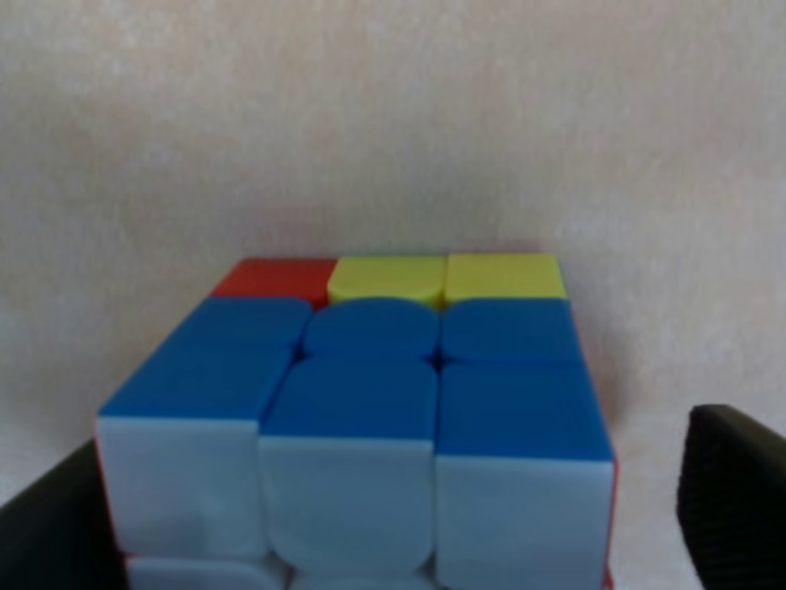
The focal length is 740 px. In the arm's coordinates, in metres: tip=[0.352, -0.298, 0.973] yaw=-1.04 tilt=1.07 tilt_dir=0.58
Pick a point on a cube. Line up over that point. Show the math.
Cube: pixel (370, 407)
Spot straight below the gripper: (419, 489)
Error right in the image ≈ -0.004 m
Error up in the image ≈ -0.003 m
Image right, in the arm's axes = (cos(yaw), sin(yaw)) = (cos(-1.04), sin(-1.04)) = (0.506, -0.862)
Image up, in the arm's axes = (-sin(yaw), cos(yaw)) = (0.862, 0.506)
Move = error right × image right + error up × image up = -0.004 × (0.506, -0.862) + (-0.003) × (0.862, 0.506) = (-0.005, 0.002) m
New position = tip + move = (0.352, -0.298) + (-0.005, 0.002) = (0.347, -0.296) m
Distance to move = √((-0.005)² + 0.002²) = 0.005 m
Lined up already (within 0.02 m)? 0.005 < 0.02, so yes
